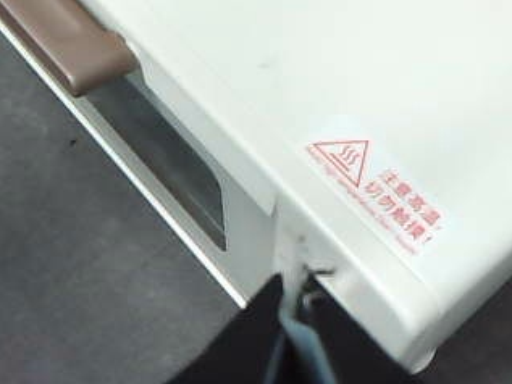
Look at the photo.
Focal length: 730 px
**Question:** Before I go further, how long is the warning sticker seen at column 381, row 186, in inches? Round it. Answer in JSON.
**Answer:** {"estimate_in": 2}

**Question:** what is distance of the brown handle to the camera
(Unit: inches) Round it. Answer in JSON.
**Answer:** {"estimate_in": 10}

